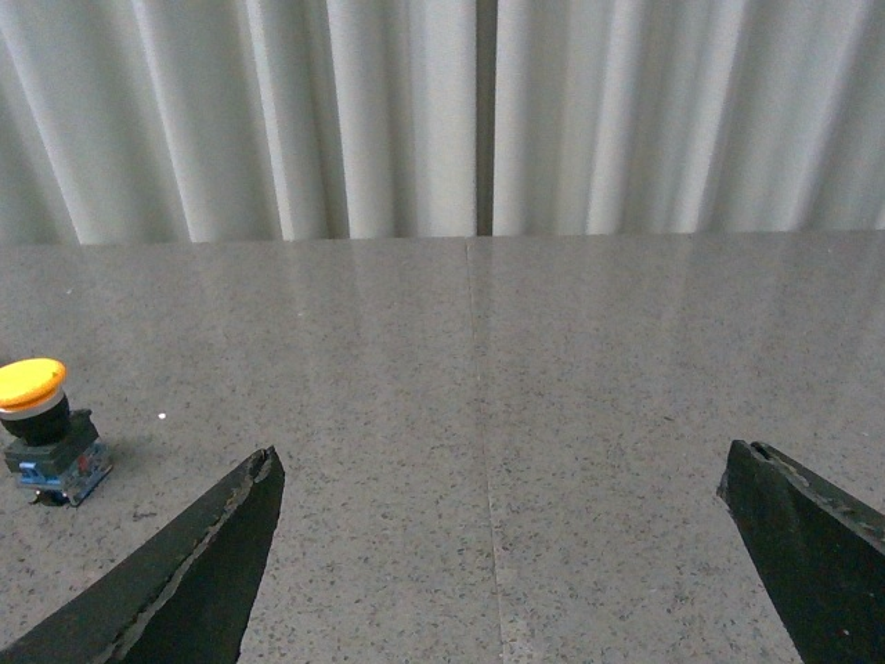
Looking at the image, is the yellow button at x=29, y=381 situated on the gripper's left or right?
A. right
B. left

B. left

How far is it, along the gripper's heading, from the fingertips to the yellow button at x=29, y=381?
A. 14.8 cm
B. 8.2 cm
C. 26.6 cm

A. 14.8 cm

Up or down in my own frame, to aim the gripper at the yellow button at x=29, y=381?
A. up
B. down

B. down

